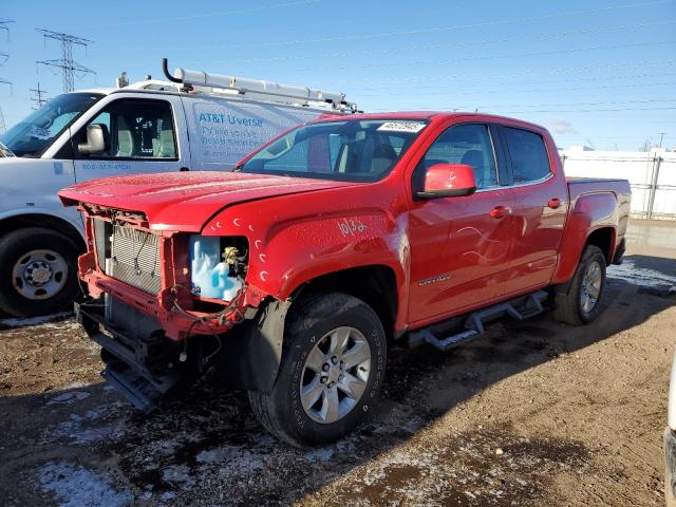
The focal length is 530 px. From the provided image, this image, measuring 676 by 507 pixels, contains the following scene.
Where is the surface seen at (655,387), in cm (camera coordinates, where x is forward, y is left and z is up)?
(424, -253, -107)

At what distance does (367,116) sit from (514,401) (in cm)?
243

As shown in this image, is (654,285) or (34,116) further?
(654,285)

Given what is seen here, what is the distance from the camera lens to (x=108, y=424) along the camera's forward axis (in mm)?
3297

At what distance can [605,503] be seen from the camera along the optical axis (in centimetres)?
273

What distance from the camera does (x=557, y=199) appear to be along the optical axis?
480 centimetres

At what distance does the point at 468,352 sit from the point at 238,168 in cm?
261

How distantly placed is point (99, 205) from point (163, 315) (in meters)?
0.85

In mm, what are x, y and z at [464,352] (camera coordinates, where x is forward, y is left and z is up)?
(4832, -1148, -898)

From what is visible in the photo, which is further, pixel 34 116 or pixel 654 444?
pixel 34 116

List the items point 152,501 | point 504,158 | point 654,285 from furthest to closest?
point 654,285
point 504,158
point 152,501

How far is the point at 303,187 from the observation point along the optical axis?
3.06 metres

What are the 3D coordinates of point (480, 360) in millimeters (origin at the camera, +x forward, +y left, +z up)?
(4648, -1243, -938)

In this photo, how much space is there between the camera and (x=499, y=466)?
3023 millimetres

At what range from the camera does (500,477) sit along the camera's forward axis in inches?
114

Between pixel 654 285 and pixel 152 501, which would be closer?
pixel 152 501

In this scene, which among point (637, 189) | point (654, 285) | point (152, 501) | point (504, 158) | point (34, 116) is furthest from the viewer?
point (637, 189)

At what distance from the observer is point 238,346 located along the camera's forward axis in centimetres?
285

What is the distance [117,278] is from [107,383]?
94 centimetres

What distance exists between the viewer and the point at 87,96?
5699 millimetres

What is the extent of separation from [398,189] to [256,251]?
1148 millimetres

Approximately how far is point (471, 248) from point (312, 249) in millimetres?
1558

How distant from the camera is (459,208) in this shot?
12.1 ft
